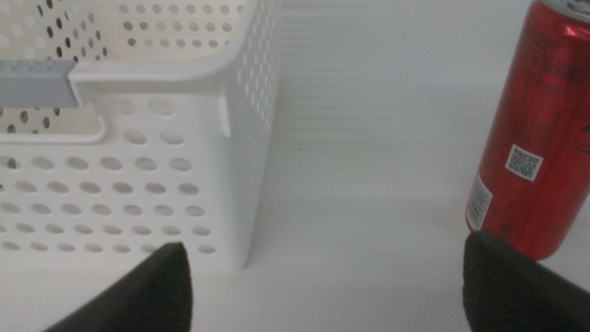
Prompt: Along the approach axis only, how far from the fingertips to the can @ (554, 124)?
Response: 9.7 cm

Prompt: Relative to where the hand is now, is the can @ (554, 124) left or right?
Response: Right

